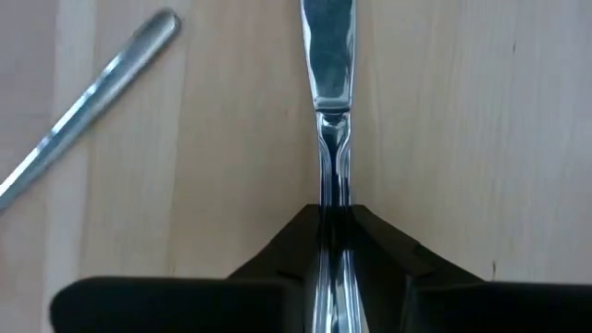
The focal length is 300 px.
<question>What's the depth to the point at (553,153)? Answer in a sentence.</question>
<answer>The point at (553,153) lies at roughly 9.2 cm from the camera.</answer>
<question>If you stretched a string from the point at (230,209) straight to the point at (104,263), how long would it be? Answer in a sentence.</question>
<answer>Going straight from the point at (230,209) to the point at (104,263) covers 4.4 cm.</answer>
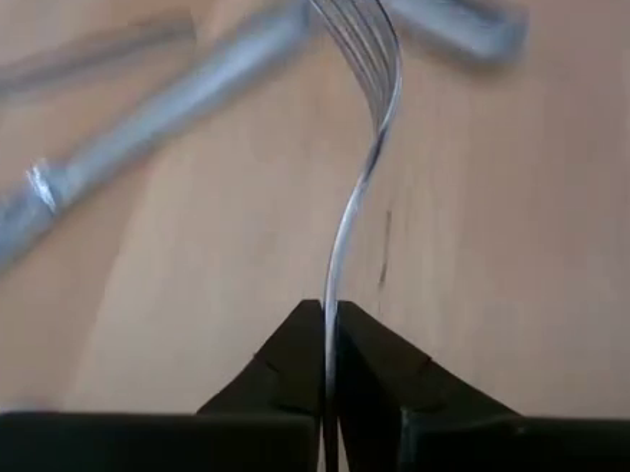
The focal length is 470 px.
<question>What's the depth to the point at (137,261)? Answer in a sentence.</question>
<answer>The point at (137,261) lies at roughly 13.2 cm from the camera.</answer>
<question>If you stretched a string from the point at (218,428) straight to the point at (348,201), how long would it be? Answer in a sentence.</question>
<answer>Going straight from the point at (218,428) to the point at (348,201) covers 11.3 cm.</answer>
